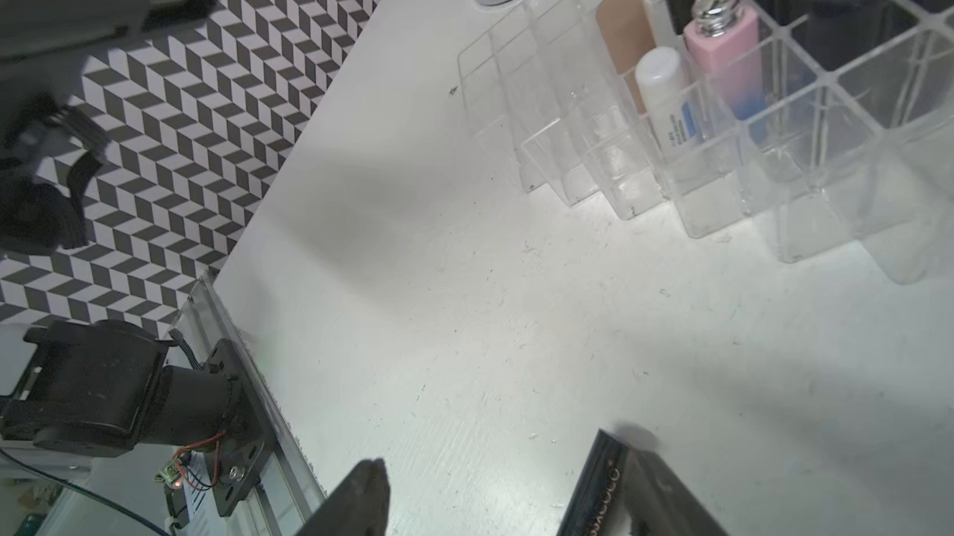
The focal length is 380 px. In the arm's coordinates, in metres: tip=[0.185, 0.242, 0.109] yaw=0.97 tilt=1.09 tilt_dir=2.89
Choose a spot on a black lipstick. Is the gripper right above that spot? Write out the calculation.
Black lipstick: pixel (588, 509)
Going straight down, the gripper lands at: (616, 481)
Gap right in the picture ≈ -0.012 m
Gap up in the picture ≈ -0.011 m
Picture right, in the arm's axes = (cos(yaw), sin(yaw)) = (cos(0.97), sin(0.97)) = (0.565, 0.825)
Picture up, in the arm's axes = (-sin(yaw), cos(yaw)) = (-0.825, 0.565)
Move = gap right × picture right + gap up × picture up = -0.012 × (0.565, 0.825) + (-0.011) × (-0.825, 0.565) = (0.002, -0.016) m
New position = tip + move = (0.185, 0.242) + (0.002, -0.016) = (0.187, 0.226) m
Distance to move = √(0.002² + (-0.016)²) = 0.016 m
Lined up (within 0.02 m)? 0.016 < 0.02, so yes
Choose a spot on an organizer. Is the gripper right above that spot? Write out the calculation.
Organizer: pixel (700, 199)
Going straight down, the gripper lands at: (616, 481)
Gap right in the picture ≈ 0.060 m
Gap up in the picture ≈ 0.116 m
Picture right, in the arm's axes = (cos(yaw), sin(yaw)) = (cos(0.97), sin(0.97)) = (0.565, 0.825)
Picture up, in the arm's axes = (-sin(yaw), cos(yaw)) = (-0.825, 0.565)
Move = gap right × picture right + gap up × picture up = 0.060 × (0.565, 0.825) + 0.116 × (-0.825, 0.565) = (-0.062, 0.115) m
New position = tip + move = (0.185, 0.242) + (-0.062, 0.115) = (0.123, 0.357) m
Distance to move = √((-0.062)² + 0.115²) = 0.131 m
Lined up (within 0.02 m)? 0.131 ≥ 0.02, so no
